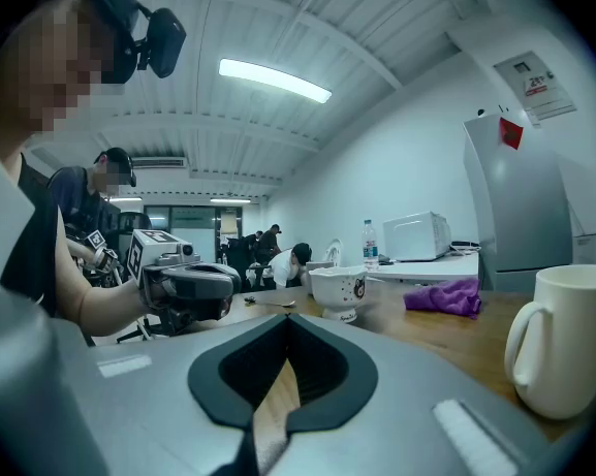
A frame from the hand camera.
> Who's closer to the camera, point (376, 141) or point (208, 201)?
Point (376, 141)
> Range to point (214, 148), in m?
2.59 m
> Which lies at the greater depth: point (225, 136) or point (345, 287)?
Point (225, 136)
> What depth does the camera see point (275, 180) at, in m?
4.03 m
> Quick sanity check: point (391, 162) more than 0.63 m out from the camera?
Yes
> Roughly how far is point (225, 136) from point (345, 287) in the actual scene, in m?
3.12 m
